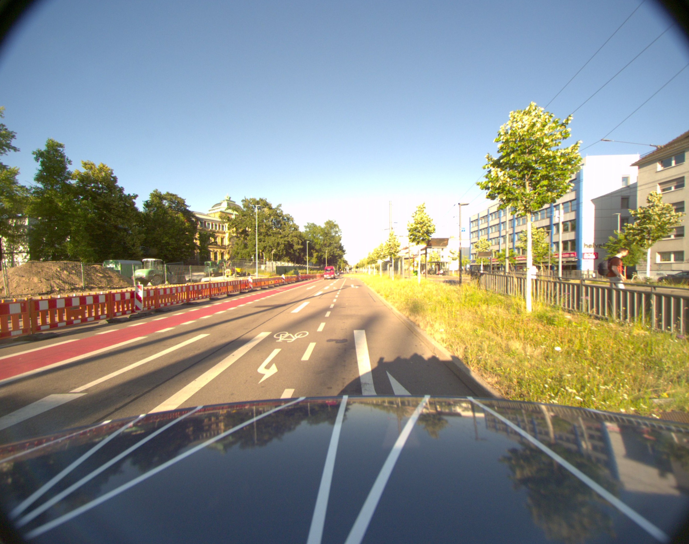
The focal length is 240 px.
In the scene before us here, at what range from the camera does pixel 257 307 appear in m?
11.7

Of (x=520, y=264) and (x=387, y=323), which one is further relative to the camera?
(x=520, y=264)

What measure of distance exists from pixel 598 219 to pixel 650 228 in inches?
1269

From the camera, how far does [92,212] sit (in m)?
37.9

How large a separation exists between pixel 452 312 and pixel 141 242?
4866cm

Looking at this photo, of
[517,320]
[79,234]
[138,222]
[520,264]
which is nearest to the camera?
[517,320]

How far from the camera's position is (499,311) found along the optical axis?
24.4 ft

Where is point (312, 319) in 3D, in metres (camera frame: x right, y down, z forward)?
(-1.14, 1.54, 8.32)

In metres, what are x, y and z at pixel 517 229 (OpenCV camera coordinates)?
(38.06, -10.11, 53.69)

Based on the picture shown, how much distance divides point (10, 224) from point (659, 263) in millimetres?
91224

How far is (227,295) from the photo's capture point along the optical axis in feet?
56.8

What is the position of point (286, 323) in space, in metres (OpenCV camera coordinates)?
(-1.93, 1.59, 7.84)

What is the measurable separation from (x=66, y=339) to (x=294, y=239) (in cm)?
6706

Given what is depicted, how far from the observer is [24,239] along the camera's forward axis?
3932 cm

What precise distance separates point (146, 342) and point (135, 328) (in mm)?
2799

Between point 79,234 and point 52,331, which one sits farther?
point 79,234

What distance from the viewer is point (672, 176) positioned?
27.7 meters

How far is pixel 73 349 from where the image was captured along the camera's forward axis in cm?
585

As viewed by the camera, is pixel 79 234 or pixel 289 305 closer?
pixel 289 305

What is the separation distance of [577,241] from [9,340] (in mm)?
57189

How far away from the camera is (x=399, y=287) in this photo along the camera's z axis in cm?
1719

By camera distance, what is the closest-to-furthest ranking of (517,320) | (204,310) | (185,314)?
(517,320) < (185,314) < (204,310)

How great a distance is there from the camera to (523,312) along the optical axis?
6007 mm
